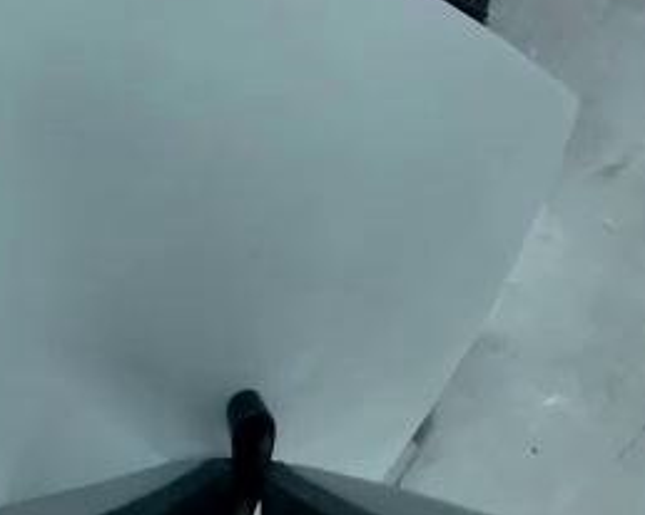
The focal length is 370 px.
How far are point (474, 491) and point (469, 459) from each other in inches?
2.31

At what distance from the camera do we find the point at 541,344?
539 millimetres

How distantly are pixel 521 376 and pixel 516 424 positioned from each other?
75mm

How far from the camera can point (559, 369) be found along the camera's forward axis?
1.680 ft

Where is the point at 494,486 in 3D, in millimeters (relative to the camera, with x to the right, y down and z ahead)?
(300, 372, 564)

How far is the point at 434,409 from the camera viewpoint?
0.686 meters

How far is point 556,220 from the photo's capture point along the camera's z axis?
1.749ft

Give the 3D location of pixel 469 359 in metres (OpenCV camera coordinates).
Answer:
(0.257, 0.172, 0.640)

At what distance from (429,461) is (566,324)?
364mm

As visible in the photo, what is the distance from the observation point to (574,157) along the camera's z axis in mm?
513

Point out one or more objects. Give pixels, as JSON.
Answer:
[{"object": "small black handle", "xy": [247, 429]}]

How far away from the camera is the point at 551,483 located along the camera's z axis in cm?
48.8

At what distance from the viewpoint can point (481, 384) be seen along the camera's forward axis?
0.614 meters

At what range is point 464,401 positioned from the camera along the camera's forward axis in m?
0.636
